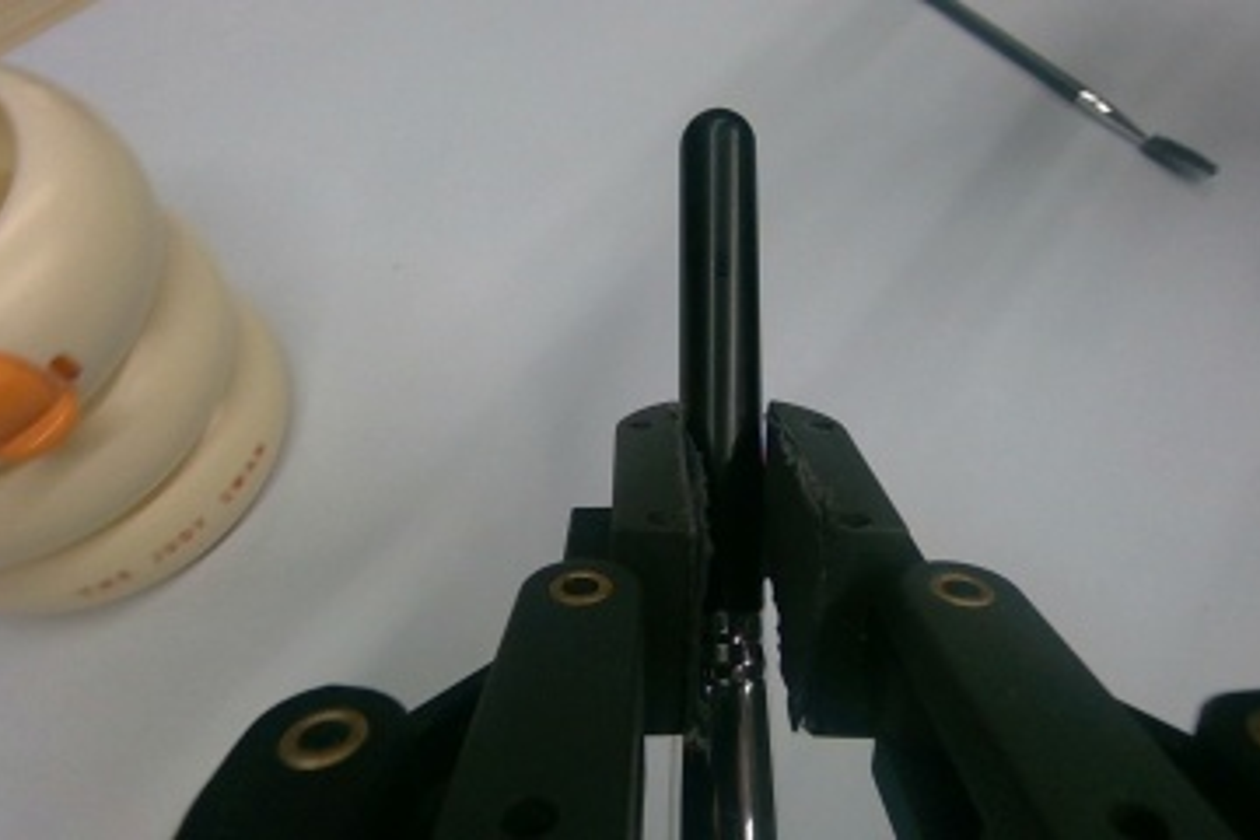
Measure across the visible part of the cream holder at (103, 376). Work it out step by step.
True span ≈ 11.0 cm
Edge pixels: (101, 127), (101, 600)
Apparent span = 600 - 127 = 473 px
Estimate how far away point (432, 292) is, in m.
0.248
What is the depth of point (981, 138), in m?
0.281
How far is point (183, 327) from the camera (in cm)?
16.9
